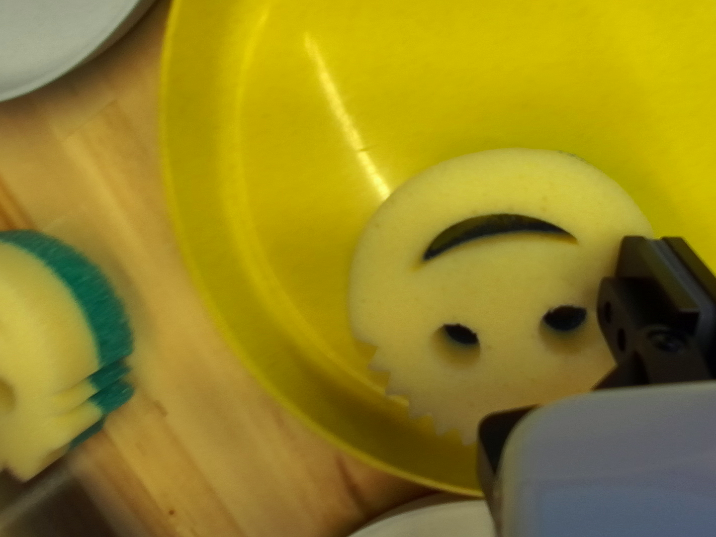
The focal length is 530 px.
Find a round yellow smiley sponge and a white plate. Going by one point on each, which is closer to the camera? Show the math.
Round yellow smiley sponge: at (487, 254), depth ≈ 16.1 cm
White plate: at (29, 38), depth ≈ 21.3 cm
Depths: 16.1 < 21.3
Closer: round yellow smiley sponge
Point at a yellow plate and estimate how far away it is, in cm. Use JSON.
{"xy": [331, 94], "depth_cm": 19.9}
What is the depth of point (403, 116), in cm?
19.6
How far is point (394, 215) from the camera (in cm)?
16.1
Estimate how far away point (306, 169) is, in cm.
20.7
